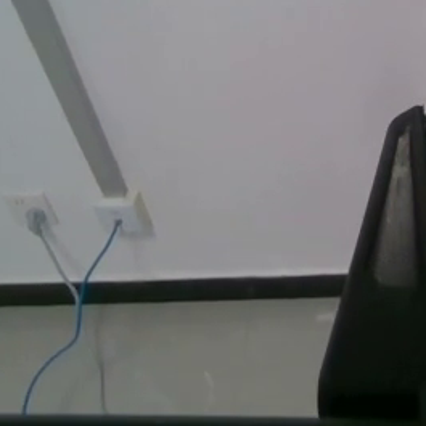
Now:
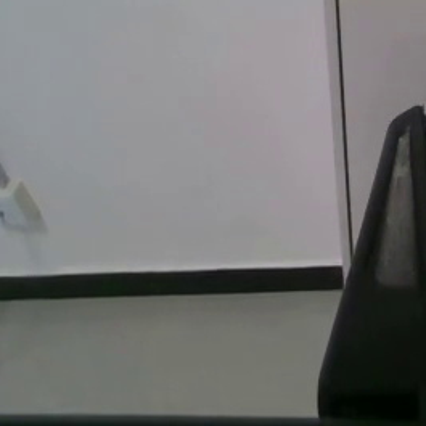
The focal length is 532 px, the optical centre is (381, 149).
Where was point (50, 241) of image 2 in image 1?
[160, 248]
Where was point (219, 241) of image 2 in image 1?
[321, 248]
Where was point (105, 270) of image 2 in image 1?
[207, 275]
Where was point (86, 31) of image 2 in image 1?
[227, 48]
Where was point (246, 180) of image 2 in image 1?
[357, 189]
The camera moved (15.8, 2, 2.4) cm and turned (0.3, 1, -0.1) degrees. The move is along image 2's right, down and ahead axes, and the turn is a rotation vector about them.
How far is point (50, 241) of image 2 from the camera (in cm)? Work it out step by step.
Same point in image 1: (160, 248)
Lens distortion: small
With the camera's turn undone = (160, 248) rotated by (-0.3, -1, 0.1) degrees = (149, 251)
Parallax in x = 149 - 50 = 99 px
Pixels from centre = 149 - 381 = -232 px
Depth = (focal length * move right - pixels from centre * move ahead) / parallax = (532 * 15.8 - (-232) * 2.4) / 99 = (8405.6 - (-556.8)) / 99 = 8962.4 / 99 = 90.5 cm
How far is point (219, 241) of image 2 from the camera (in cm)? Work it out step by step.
Same point in image 1: (321, 248)
Lens distortion: small
With the camera's turn undone = (321, 248) rotated by (-0.3, -1, 0.1) degrees = (311, 251)
Parallax in x = 311 - 219 = 92 px
Pixels from centre = 311 - 381 = -70 px
Depth = (focal length * move right - pixels from centre * move ahead) / parallax = (532 * 15.8 - (-70) * 2.4) / 92 = (8405.6 - (-168)) / 92 = 8573.6 / 92 = 93.2 cm
